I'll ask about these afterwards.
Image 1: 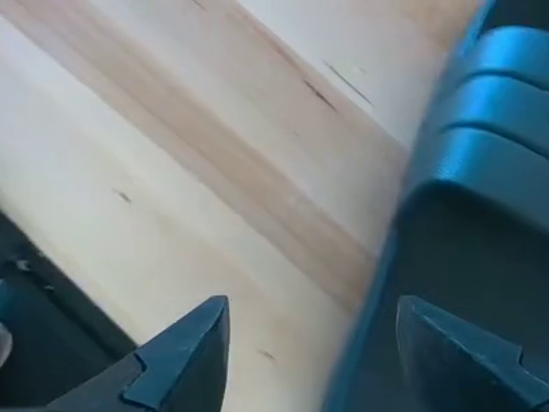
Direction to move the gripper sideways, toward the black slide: right.
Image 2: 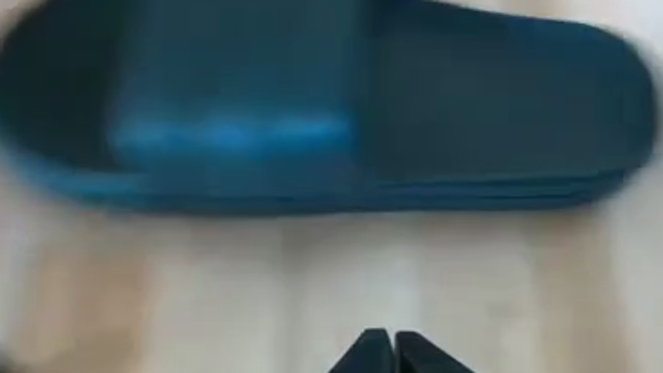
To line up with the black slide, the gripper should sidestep left.
